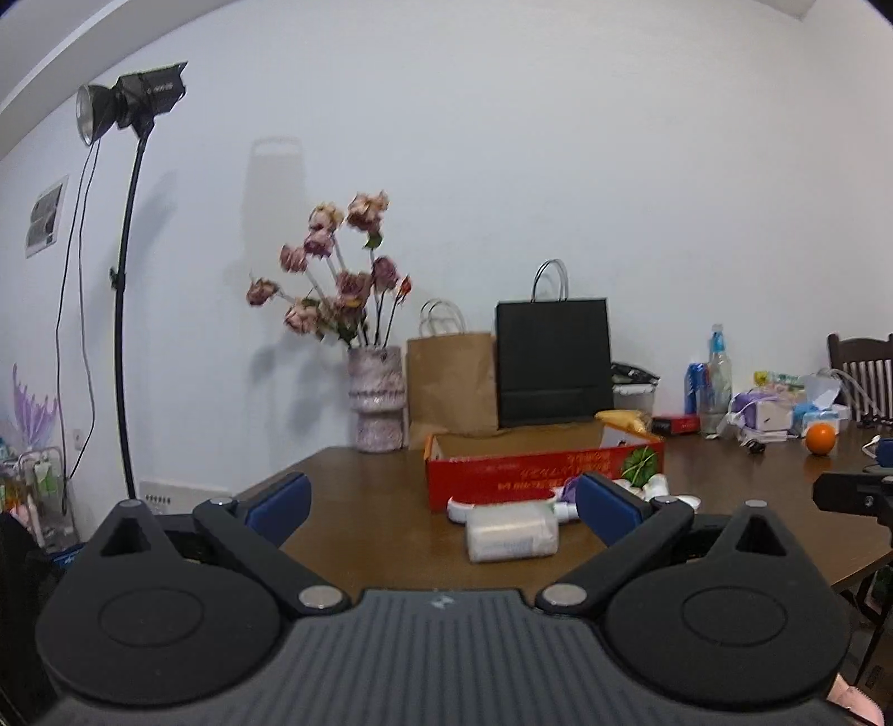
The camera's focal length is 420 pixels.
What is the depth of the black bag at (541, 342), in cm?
95.2
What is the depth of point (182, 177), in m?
1.11
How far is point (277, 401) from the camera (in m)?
1.08
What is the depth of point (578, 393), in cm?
88.7
